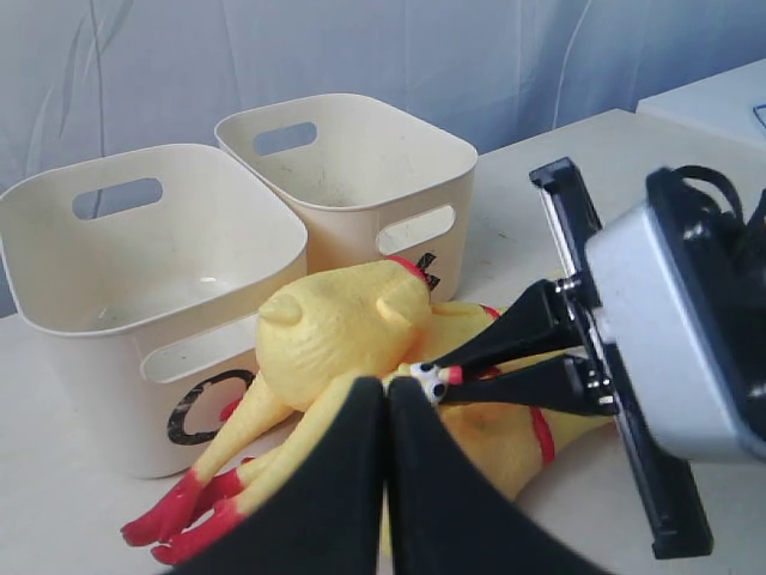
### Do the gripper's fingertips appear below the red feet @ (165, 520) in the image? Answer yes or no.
no

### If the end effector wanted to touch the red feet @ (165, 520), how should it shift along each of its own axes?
4.3 inches left, then 6.1 inches down, then 5.2 inches forward

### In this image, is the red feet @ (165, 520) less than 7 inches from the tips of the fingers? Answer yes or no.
no

